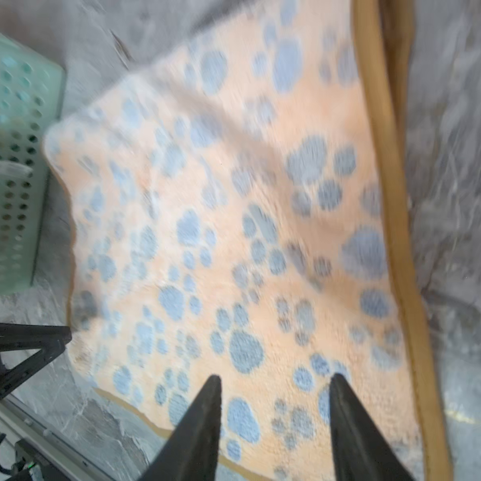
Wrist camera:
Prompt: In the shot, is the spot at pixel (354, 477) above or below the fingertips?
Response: below

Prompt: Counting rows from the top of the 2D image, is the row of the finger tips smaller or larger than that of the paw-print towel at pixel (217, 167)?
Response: larger

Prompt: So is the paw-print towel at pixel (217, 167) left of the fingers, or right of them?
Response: left

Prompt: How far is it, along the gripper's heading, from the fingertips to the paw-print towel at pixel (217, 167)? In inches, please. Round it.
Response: 5 in

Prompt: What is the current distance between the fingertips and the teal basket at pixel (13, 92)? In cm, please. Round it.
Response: 41 cm

